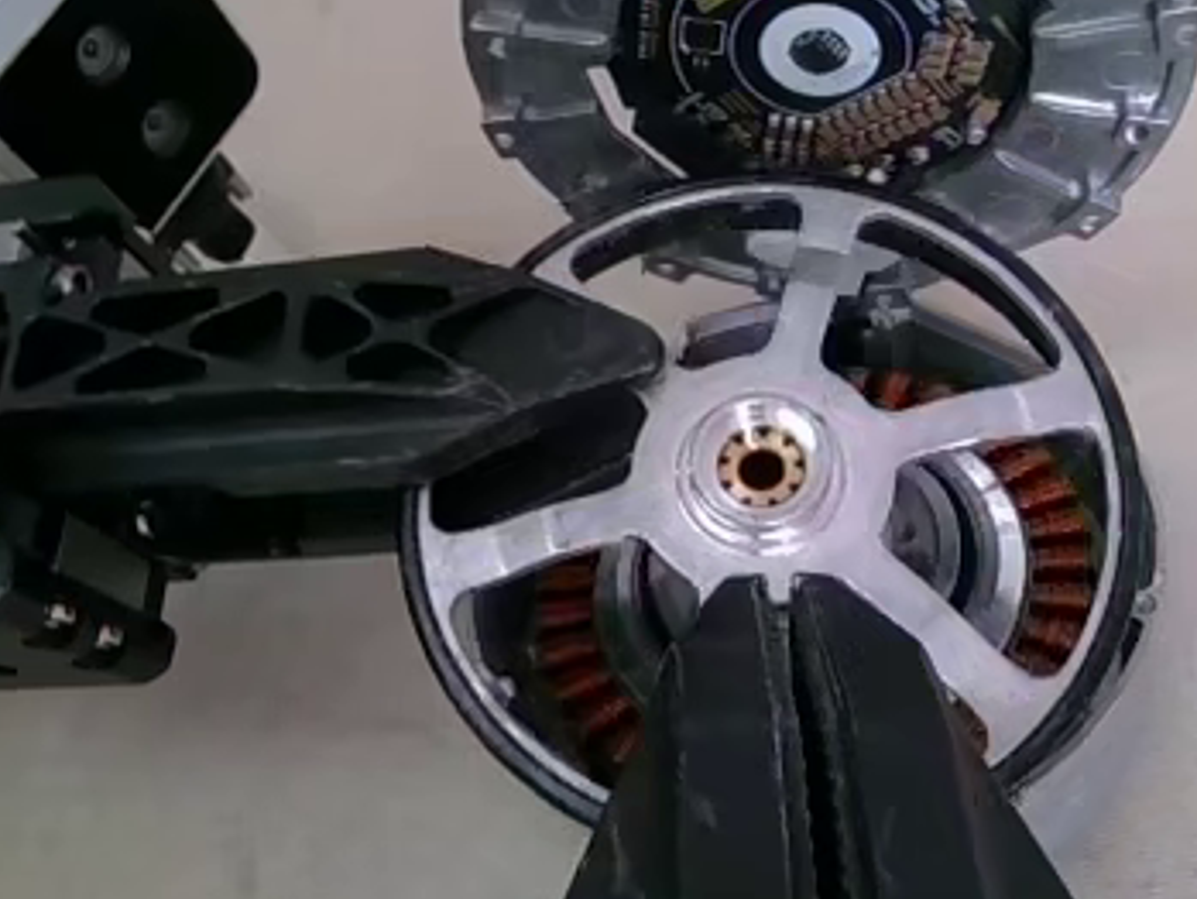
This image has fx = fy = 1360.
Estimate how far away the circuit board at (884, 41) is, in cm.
16.3
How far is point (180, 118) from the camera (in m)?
0.196
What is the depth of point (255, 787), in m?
0.201
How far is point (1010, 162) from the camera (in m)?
0.173
